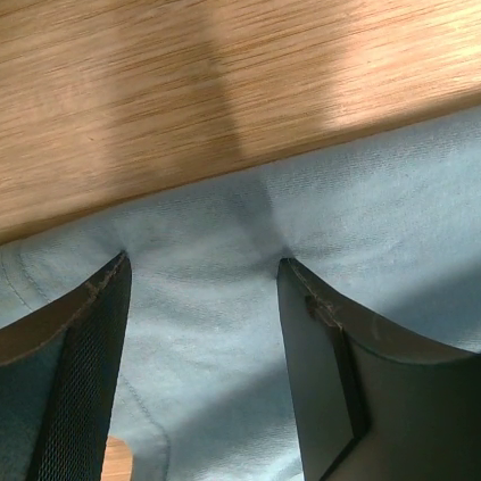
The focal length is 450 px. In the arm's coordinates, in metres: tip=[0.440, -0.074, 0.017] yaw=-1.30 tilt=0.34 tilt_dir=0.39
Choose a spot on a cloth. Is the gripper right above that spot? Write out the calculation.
Cloth: pixel (441, 222)
Spot straight below the gripper: (207, 265)
Offset right in the picture ≈ 0.073 m
Offset up in the picture ≈ 0.018 m
Picture right, in the arm's axes = (cos(yaw), sin(yaw)) = (cos(-1.30), sin(-1.30)) = (0.267, -0.964)
Picture up, in the arm's axes = (-sin(yaw), cos(yaw)) = (0.964, 0.267)
Move = offset right × picture right + offset up × picture up = 0.073 × (0.267, -0.964) + 0.018 × (0.964, 0.267) = (0.037, -0.066) m
New position = tip + move = (0.440, -0.074) + (0.037, -0.066) = (0.477, -0.140) m
Length of the move = √(0.037² + (-0.066)²) = 0.076 m
Lined up (within 0.02 m)? 0.076 ≥ 0.02, so no
